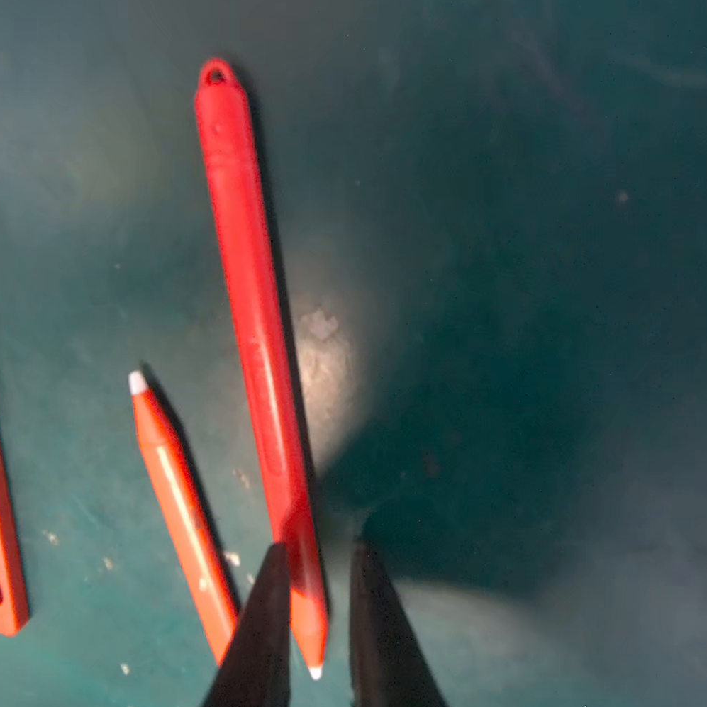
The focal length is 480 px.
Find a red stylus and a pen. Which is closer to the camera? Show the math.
Red stylus: pixel (221, 98), depth ≈ 7.3 cm
Pen: pixel (160, 447), depth ≈ 9.8 cm
Comparison: 7.3 < 9.8
Answer: red stylus
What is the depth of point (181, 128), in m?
0.08
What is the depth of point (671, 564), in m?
0.08
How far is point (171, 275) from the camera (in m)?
0.09
